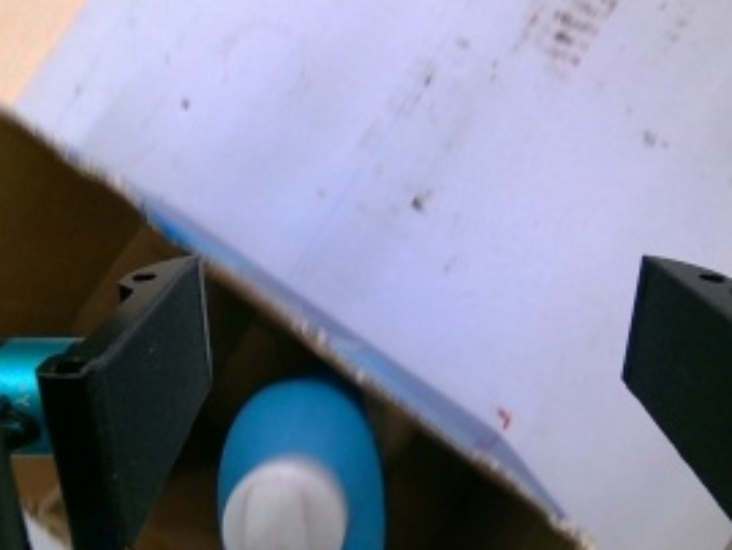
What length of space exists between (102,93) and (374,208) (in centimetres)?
18.3

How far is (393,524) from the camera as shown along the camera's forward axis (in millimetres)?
339

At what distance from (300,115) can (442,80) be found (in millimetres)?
89

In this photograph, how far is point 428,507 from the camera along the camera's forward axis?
338mm

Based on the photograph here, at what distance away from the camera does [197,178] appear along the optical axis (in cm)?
36.0

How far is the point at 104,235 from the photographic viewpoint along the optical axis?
0.33 meters

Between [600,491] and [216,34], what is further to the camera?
[216,34]

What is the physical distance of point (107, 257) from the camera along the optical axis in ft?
1.12

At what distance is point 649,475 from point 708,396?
296 millimetres

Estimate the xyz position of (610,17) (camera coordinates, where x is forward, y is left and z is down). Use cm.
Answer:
(36.0, -15.0, -15.7)

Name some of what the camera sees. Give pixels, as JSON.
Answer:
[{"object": "bottle", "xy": [300, 445]}]

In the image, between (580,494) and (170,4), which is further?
(170,4)

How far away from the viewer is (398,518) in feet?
1.11

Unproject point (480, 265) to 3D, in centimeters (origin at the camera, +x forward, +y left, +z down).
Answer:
(35.1, -6.8, -0.6)

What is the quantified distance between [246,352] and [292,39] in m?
0.19

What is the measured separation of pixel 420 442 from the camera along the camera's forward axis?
0.34 meters

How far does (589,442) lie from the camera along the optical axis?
1.122 ft

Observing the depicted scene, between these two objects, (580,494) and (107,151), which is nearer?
(580,494)
